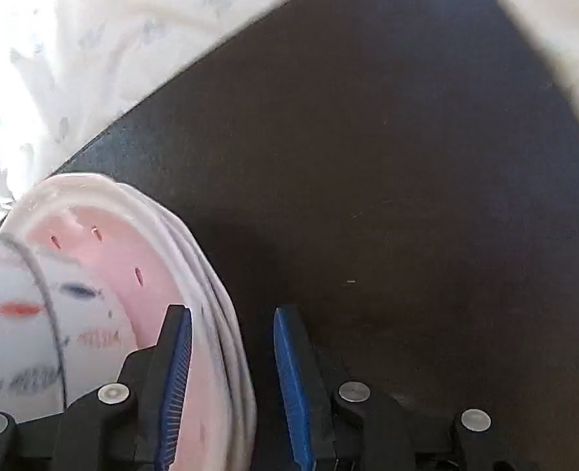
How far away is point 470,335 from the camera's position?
0.13 metres

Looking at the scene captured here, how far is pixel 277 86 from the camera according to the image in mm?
173

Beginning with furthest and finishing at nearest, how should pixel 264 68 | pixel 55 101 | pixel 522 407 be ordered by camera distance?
pixel 55 101, pixel 264 68, pixel 522 407

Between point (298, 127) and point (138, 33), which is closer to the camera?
point (298, 127)

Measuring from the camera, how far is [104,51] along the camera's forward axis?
234 mm

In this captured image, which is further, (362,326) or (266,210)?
(266,210)

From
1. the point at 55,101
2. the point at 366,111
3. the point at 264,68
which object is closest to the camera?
the point at 366,111

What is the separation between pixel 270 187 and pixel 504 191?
0.09 meters

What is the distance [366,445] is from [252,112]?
0.15m

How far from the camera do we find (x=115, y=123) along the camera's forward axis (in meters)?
0.22

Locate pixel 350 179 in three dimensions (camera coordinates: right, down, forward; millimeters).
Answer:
(24, -21, 154)

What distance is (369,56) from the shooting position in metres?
0.15

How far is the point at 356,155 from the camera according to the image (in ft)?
0.51

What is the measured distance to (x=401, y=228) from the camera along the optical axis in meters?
0.14

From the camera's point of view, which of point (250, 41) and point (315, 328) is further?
point (250, 41)

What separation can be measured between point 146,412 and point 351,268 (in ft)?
0.32

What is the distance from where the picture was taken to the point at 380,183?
149 millimetres

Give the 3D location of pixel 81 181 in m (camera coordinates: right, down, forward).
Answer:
(-0.081, -0.021, 0.143)

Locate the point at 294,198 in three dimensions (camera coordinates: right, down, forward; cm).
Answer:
(0.2, -1.5, 16.4)

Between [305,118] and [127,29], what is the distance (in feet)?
0.51

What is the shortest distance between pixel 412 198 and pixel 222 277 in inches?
3.43

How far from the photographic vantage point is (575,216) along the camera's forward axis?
11.6 cm

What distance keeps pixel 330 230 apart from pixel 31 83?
11.49 inches
